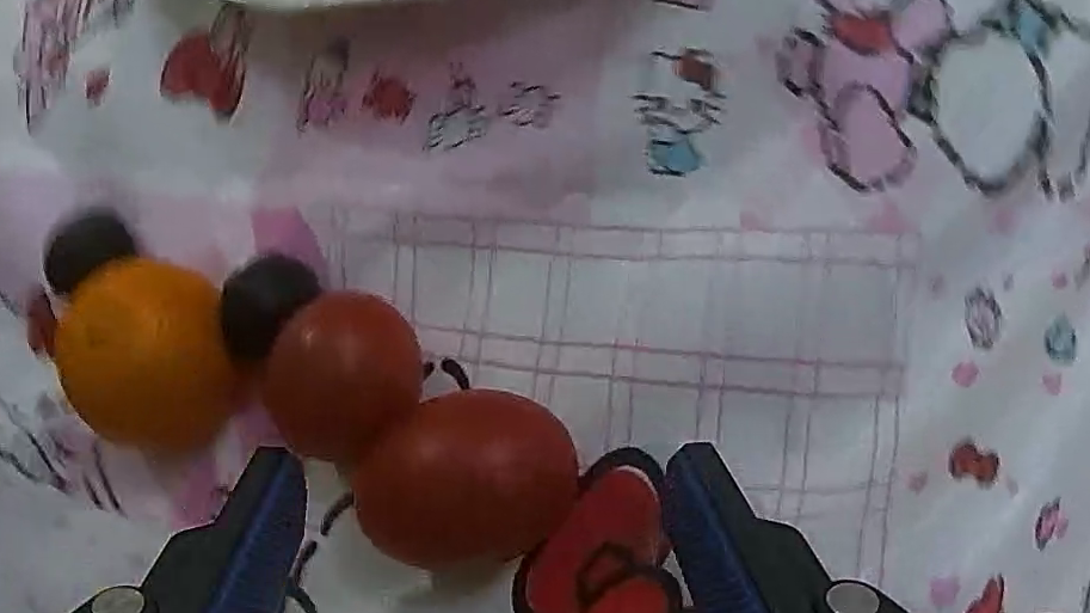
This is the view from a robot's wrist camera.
Which thirds line could the mandarin seen at (146,356) reach without crossing the centre of the frame: right or left? -> left
Reading the image line by line, starting at the top like a page of text, which of the mandarin seen at (146,356) or the red tomato seen at (466,482) comes earlier? -> the mandarin
Which way should the wrist camera pan, left or right, to bring the mandarin seen at (146,356) to the middle of the image? -> left
Sorting by position in the frame with the lowest in the image listed first, which of the mandarin seen at (146,356) or the red tomato seen at (466,482) comes first? -> the red tomato
